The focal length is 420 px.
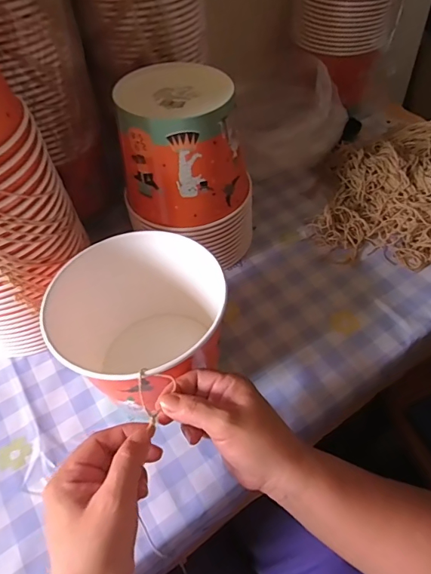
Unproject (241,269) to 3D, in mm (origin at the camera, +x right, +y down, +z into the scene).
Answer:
(39, -25, 587)

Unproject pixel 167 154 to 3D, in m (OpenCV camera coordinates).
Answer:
(-0.049, -0.141, 0.446)

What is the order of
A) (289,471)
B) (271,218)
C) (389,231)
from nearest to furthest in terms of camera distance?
(289,471) < (389,231) < (271,218)

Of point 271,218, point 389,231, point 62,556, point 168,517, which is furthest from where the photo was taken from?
point 271,218

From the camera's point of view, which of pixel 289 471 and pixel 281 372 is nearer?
pixel 289 471

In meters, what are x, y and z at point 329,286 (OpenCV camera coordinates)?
(0.156, -0.002, 0.553)

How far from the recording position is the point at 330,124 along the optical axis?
645mm

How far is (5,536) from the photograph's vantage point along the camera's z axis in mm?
413

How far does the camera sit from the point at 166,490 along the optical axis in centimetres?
41.9

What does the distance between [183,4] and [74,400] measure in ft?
1.55

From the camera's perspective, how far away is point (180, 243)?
43.5 cm

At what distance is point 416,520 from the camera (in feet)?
1.08

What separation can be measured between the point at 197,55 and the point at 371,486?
536 millimetres

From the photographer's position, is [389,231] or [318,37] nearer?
[389,231]

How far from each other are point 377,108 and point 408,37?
0.41m

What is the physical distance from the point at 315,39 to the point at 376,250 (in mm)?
396

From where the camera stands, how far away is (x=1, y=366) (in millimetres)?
526

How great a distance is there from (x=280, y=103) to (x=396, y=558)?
2.217ft

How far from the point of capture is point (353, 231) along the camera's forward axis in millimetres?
595

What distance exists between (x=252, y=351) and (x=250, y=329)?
0.03m

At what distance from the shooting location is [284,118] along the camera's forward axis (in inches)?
28.73

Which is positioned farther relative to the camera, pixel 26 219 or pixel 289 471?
pixel 26 219

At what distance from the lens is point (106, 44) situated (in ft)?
1.70
